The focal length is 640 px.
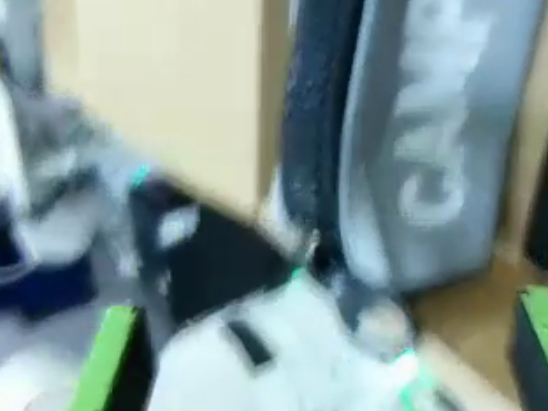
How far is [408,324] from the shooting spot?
255mm

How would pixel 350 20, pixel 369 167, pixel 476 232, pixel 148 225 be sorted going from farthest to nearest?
pixel 148 225 > pixel 476 232 > pixel 369 167 > pixel 350 20

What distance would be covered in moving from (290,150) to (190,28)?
10.7cm

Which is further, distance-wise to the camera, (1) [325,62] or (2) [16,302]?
(2) [16,302]

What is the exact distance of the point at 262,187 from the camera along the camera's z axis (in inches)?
12.75

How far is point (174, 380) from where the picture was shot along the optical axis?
45.7 cm

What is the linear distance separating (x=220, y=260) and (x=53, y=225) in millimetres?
646

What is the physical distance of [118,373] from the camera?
12.1cm

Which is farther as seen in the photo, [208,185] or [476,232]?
[208,185]

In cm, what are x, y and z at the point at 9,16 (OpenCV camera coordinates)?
(-76.6, -53.0, 168.1)

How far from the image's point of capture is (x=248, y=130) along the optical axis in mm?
304

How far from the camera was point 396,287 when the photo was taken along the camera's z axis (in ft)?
0.825

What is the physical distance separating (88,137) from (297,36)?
198.7cm

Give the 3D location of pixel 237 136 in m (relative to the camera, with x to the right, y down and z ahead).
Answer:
(-0.018, -0.034, 0.311)

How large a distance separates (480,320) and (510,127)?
0.280 ft

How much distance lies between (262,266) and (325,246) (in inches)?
76.56

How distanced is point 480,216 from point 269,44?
0.399 ft

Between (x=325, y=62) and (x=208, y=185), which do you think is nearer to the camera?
(x=325, y=62)

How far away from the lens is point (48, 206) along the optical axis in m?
2.144

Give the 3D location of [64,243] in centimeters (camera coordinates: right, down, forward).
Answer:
(-78.0, 14.9, 230.1)

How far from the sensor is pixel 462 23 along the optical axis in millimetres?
235

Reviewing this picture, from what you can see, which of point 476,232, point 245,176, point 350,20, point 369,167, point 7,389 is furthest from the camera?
point 7,389

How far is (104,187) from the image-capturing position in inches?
93.96
